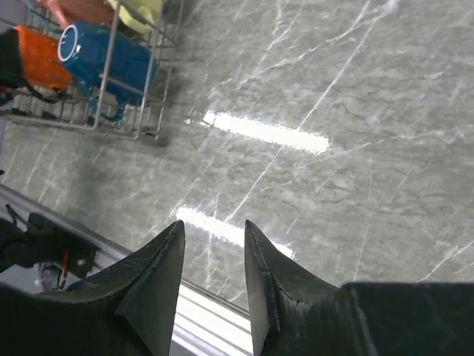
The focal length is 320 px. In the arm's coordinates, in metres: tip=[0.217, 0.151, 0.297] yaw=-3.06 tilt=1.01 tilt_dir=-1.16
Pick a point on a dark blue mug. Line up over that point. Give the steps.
Dark blue mug: pixel (83, 40)
Spot straight below the gripper: (324, 216)
Error right in the image ≈ -0.253 m
Error up in the image ≈ 0.215 m
Image right, in the arm's axes = (cos(yaw), sin(yaw)) = (cos(-3.06), sin(-3.06)) = (-0.997, -0.082)
Image up, in the arm's axes = (-sin(yaw), cos(yaw)) = (0.082, -0.997)
Move = error right × image right + error up × image up = -0.253 × (-0.997, -0.082) + 0.215 × (0.082, -0.997) = (0.270, -0.194) m
New position = tip + move = (0.217, 0.151) + (0.270, -0.194) = (0.487, -0.043) m
Distance to move = √(0.270² + (-0.194)²) = 0.332 m
Lined up before the move (within 0.02 m)? 0.332 ≥ 0.02, so no
